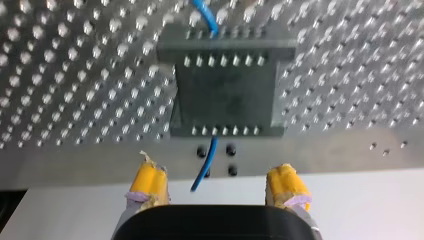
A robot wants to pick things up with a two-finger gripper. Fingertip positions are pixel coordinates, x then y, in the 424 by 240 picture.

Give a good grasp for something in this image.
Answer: [[157, 64], [289, 63]]

